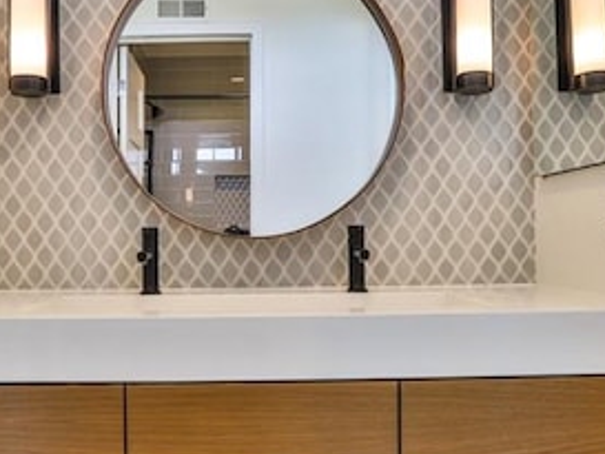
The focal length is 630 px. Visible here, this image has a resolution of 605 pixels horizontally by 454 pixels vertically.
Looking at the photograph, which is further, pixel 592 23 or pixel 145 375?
pixel 592 23

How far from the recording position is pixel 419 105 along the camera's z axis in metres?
1.70

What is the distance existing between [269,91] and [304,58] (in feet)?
0.43

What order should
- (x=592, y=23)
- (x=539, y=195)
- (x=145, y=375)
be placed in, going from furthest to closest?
(x=539, y=195) > (x=592, y=23) > (x=145, y=375)

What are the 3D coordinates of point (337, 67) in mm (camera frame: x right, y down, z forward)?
(84, -411, 1647)

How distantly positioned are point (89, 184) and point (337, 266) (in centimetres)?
69

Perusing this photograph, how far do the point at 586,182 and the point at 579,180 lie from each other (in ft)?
0.10

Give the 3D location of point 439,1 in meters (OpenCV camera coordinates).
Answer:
(0.35, -0.59, 1.71)

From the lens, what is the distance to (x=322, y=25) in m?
1.65

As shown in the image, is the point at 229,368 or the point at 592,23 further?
the point at 592,23

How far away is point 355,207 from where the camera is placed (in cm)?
168

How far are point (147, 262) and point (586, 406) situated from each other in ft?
3.27

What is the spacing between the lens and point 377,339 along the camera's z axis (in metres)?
1.07

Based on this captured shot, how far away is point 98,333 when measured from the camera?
1025 millimetres

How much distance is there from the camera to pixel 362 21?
1.67 m

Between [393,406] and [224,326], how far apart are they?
32cm

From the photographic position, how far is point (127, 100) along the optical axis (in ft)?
5.26

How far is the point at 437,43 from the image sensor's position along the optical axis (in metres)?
1.71

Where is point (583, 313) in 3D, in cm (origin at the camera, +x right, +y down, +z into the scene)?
(47, 15, 112)

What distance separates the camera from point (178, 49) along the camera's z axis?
1613mm

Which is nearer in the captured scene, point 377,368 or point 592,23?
point 377,368

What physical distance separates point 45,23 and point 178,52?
0.34 meters

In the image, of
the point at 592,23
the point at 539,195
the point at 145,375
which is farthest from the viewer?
the point at 539,195
